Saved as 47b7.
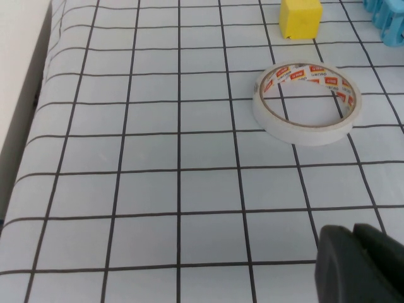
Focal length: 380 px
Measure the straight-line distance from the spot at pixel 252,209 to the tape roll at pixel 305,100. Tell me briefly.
Roughly 138 millimetres in a straight line.
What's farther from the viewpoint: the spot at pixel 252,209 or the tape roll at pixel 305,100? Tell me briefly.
The tape roll at pixel 305,100 is the farther one.
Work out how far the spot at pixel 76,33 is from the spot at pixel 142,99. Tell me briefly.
142 millimetres or so.
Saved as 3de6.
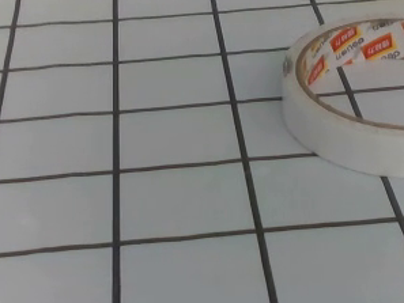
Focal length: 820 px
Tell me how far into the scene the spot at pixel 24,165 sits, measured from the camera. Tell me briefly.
Around 329 millimetres.
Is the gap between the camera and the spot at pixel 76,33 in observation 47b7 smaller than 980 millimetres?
yes
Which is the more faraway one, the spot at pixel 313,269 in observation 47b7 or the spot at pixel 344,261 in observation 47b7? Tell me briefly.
The spot at pixel 313,269 in observation 47b7 is farther.
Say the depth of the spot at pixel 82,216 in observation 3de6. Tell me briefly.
Around 301 millimetres.
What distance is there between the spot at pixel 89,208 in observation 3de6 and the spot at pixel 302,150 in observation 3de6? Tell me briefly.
It comes to 87 millimetres.
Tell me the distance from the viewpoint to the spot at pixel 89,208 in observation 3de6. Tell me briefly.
Somewhere near 305 millimetres.
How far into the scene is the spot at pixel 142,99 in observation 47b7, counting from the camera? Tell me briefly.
Its depth is about 379 millimetres.
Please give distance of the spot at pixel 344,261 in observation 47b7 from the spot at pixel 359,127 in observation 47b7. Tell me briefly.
Somewhere around 290 millimetres.
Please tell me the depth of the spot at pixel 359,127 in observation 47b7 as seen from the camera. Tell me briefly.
Roughly 353 millimetres.
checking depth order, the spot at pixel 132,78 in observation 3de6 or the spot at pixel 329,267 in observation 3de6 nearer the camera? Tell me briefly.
The closer one is the spot at pixel 329,267 in observation 3de6.
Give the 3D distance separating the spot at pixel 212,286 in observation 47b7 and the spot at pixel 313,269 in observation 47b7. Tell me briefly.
71 millimetres
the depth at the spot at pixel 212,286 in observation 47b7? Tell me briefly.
Close to 260 millimetres.
